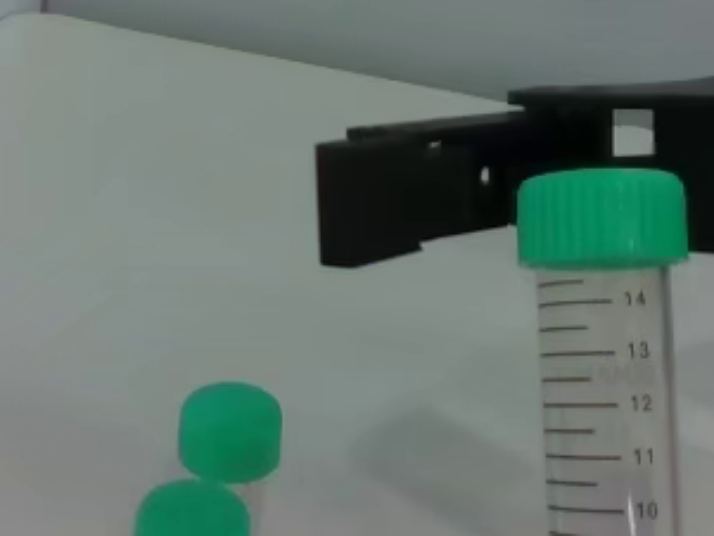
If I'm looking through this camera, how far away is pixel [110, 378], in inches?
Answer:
19.6 inches
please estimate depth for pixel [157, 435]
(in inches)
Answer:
18.7 inches
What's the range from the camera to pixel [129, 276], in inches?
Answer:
22.1 inches
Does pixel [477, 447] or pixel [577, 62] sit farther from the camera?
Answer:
pixel [577, 62]
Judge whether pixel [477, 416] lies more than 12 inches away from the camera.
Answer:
yes
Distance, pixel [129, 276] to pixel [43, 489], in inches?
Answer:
5.4 inches
